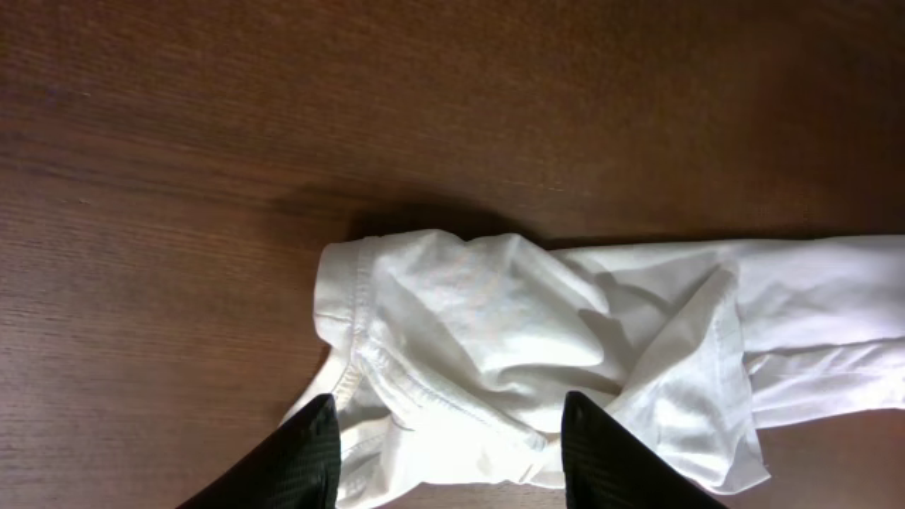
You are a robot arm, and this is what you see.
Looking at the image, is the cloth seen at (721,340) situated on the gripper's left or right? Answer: That's right.
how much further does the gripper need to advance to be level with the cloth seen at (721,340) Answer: Something like 15.5 cm.
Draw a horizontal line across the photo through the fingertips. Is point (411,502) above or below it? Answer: Point (411,502) appears below the fingertips in the photo.
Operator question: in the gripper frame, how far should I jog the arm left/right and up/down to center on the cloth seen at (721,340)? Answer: Move 16.3 cm right and 9.5 cm down.
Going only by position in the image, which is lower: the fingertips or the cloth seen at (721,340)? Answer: In the image, the fingertips appear lower than the cloth seen at (721,340).
